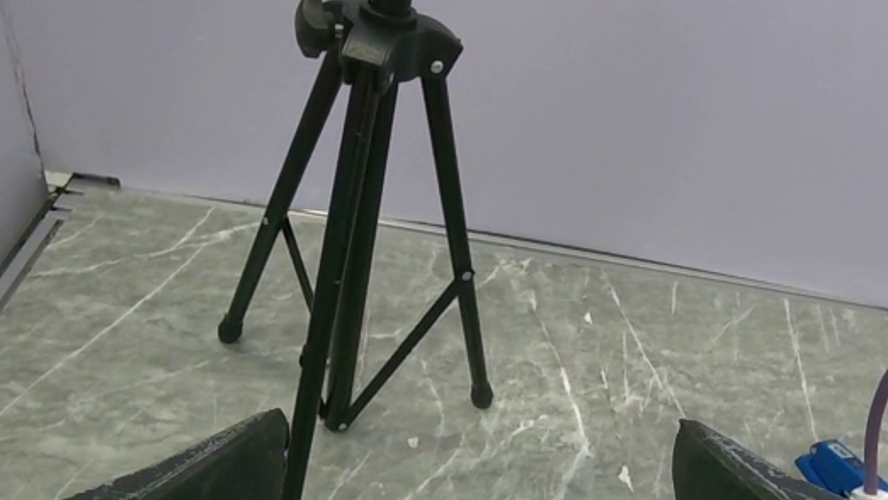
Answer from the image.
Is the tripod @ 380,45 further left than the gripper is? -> Yes
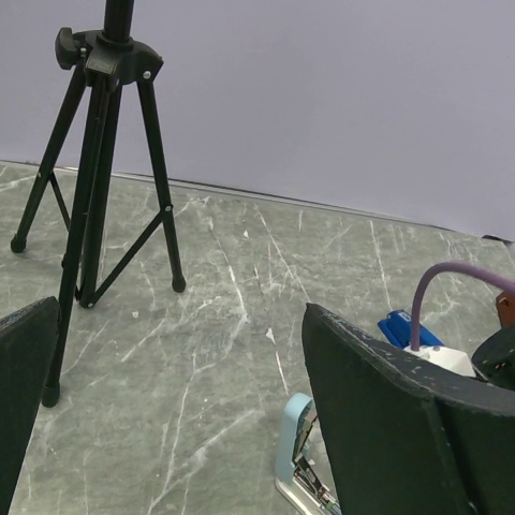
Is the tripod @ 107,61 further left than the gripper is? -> Yes
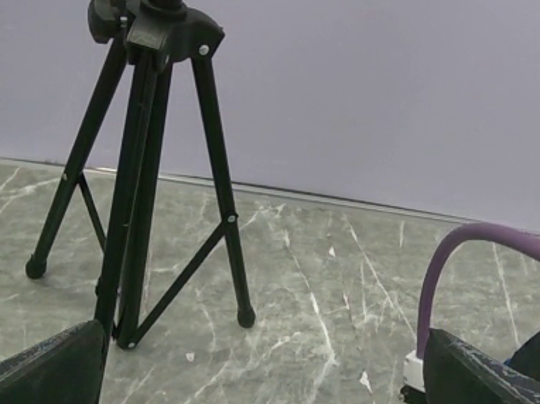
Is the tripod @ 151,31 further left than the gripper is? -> Yes
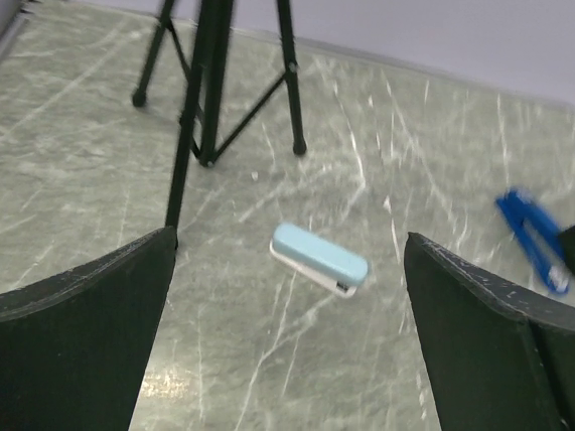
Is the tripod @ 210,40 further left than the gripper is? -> Yes
